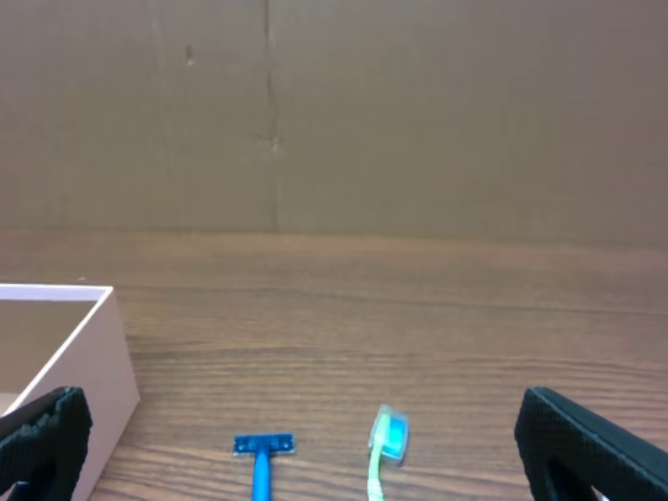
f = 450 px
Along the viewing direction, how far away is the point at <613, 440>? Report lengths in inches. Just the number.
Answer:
3
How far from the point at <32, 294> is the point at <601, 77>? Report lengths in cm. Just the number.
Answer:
61
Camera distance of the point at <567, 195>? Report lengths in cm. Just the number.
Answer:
60
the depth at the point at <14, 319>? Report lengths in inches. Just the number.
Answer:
12
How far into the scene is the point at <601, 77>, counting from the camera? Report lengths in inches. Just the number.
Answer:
21
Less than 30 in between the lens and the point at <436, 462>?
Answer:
Yes.
